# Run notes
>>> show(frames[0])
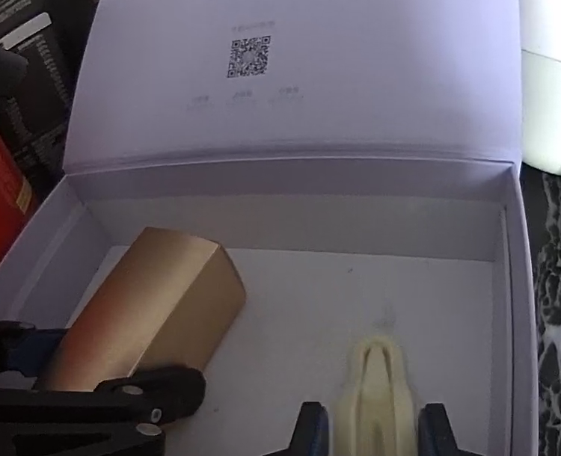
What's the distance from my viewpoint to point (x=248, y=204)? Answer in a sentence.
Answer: The depth is 20.9 cm.
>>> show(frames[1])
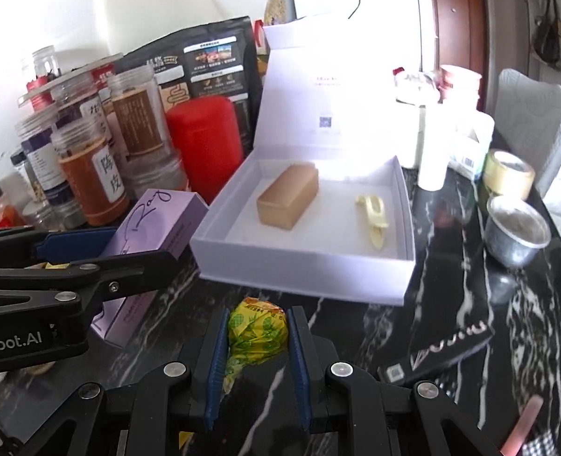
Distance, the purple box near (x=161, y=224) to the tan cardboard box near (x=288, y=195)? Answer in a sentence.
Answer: The distance is about 23.2 cm.
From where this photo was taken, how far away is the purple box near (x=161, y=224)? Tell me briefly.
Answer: 14.0 cm, roughly.
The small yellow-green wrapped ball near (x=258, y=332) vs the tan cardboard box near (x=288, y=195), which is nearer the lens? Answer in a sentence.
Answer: The small yellow-green wrapped ball sits closer.
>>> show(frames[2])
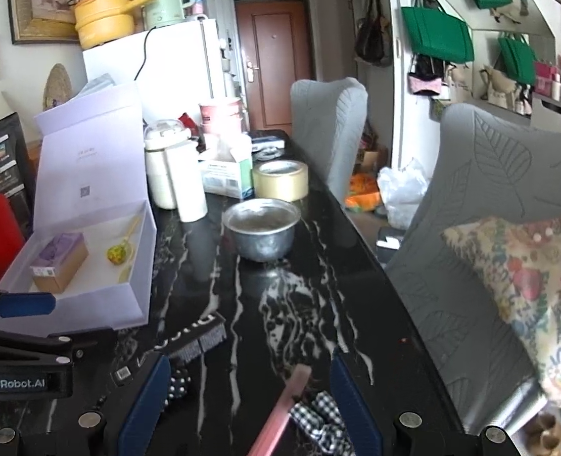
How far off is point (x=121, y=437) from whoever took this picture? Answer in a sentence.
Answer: I'd say 5.7 cm.
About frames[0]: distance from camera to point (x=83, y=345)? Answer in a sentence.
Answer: The camera is 16.4 cm from point (x=83, y=345).
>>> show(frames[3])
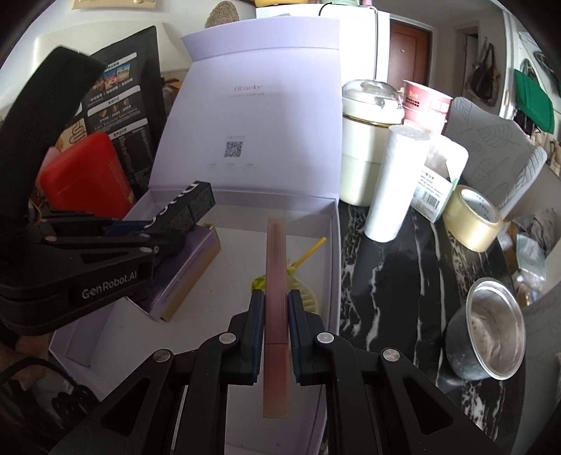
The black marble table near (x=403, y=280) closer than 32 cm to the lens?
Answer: Yes.
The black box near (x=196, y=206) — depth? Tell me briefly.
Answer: Somewhere near 17.4 cm.
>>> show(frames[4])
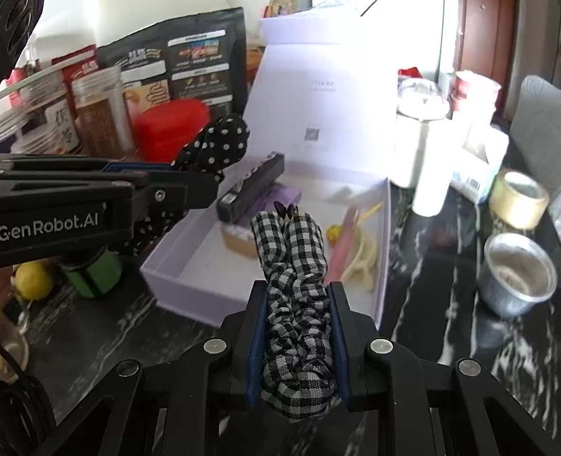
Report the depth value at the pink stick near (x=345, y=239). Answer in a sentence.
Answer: I'd say 30.9 cm.
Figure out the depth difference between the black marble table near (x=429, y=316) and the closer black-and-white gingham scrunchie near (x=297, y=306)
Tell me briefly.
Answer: Something like 15.5 cm.
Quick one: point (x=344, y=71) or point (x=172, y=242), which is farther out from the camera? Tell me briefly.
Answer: Looks like point (x=344, y=71).
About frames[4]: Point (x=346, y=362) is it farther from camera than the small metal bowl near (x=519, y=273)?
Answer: No.
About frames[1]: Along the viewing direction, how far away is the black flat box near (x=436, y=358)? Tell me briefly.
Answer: Around 18.7 cm.
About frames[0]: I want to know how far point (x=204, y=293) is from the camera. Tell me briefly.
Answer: 18.2 cm, roughly.
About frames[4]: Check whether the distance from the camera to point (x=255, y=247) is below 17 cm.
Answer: No.
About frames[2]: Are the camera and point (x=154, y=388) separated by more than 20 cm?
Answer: No.
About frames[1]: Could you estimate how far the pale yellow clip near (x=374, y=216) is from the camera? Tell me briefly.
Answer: Estimated at 31.8 cm.
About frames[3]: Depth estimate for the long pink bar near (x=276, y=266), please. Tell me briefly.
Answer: Roughly 13.2 cm.
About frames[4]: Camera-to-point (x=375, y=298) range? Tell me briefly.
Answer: Maybe 26.0 cm.
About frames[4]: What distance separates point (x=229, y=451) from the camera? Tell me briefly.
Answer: Estimated at 18.2 cm.
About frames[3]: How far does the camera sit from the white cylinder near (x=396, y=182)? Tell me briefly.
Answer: 18.0 cm or so.
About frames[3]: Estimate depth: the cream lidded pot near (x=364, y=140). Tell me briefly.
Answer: About 20.2 cm from the camera.
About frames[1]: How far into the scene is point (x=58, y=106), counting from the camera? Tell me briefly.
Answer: Depth: 24.1 cm.
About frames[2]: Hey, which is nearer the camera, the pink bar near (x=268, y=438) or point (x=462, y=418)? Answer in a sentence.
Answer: It's the pink bar near (x=268, y=438).
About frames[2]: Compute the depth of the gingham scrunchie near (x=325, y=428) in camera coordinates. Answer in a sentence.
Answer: That's 18.3 cm.
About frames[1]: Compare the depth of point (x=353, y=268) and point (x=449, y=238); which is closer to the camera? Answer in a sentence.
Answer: It's point (x=353, y=268).
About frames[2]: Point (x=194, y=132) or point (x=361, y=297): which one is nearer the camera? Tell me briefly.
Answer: Point (x=361, y=297), by the look of it.
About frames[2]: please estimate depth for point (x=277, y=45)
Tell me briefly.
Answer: Around 344.8 cm.
